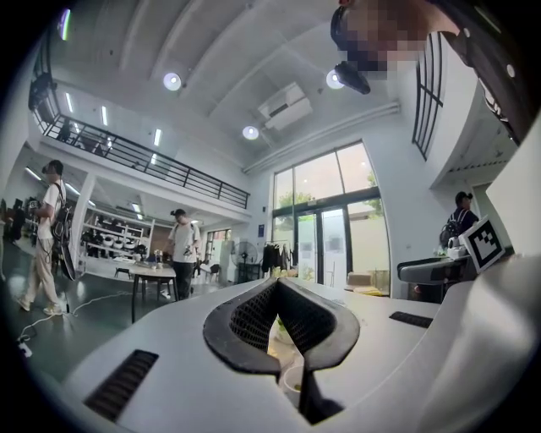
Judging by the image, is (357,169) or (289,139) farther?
(289,139)

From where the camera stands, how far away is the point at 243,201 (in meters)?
5.06

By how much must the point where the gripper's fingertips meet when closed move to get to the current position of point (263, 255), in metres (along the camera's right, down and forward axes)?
(-0.313, 1.185, 3.659)

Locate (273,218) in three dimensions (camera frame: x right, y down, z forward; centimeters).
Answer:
(0.3, 12.5, 452.3)

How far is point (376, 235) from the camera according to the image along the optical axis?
2.51 m

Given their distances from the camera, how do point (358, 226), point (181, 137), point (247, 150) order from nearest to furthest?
point (358, 226) < point (181, 137) < point (247, 150)

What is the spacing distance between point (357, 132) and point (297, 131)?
2055 mm

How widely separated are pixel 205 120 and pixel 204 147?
110.7 cm

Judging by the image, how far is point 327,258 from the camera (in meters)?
3.11

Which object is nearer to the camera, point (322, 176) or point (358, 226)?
point (358, 226)

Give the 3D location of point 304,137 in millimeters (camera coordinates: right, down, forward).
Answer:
(990, -2460, 3621)

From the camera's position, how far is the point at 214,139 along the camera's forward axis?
4.11m

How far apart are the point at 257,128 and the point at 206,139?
1.93 meters

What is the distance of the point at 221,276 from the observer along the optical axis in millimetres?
4401

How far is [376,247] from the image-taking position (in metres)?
2.45

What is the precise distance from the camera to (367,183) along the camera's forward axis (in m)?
2.85

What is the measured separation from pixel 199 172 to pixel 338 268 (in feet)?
16.17

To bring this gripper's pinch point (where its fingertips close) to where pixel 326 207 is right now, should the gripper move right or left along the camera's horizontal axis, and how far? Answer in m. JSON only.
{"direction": "right", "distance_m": 1.490}

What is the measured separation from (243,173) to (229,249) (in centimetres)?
316.6

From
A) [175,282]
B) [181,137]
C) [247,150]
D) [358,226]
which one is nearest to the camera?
[175,282]

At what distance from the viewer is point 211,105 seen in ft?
11.21

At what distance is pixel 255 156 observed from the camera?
544.3 centimetres

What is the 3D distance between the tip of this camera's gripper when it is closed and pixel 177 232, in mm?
2561

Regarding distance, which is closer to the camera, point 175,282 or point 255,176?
point 175,282

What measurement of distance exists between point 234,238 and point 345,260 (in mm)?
3933

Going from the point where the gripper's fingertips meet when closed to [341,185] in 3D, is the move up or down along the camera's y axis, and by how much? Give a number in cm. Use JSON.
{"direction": "up", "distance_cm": 88.9}

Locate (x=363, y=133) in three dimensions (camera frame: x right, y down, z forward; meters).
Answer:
(2.665, -2.418, 2.916)
